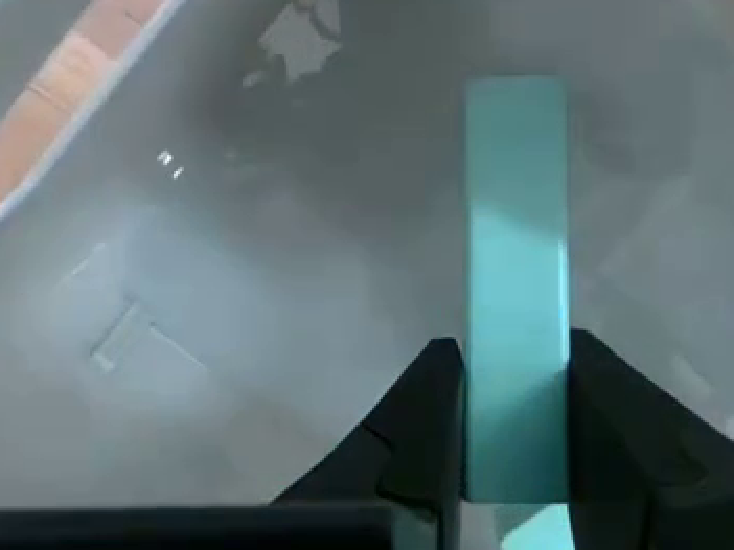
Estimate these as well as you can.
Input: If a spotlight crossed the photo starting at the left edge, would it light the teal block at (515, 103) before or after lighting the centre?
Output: after
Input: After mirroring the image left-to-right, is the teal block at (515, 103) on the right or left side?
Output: left
